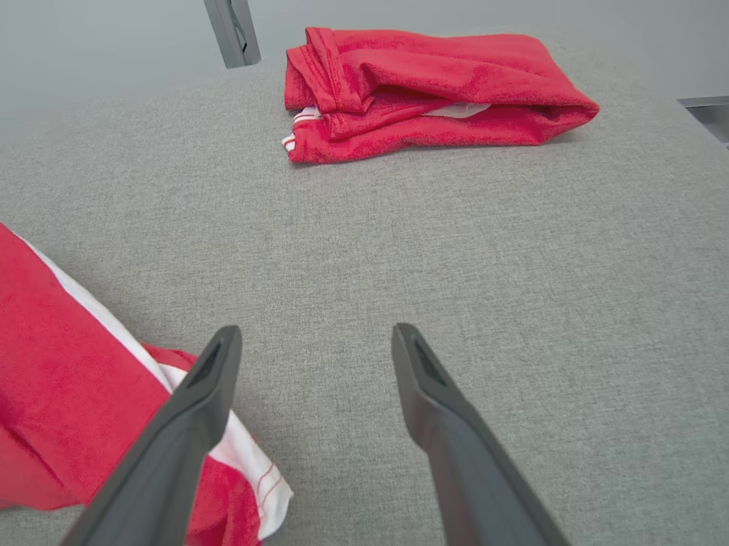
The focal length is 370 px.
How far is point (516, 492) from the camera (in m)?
0.061
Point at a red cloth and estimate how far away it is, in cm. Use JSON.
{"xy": [377, 76], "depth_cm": 25.0}
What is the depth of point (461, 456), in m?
0.068
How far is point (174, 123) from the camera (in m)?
0.329
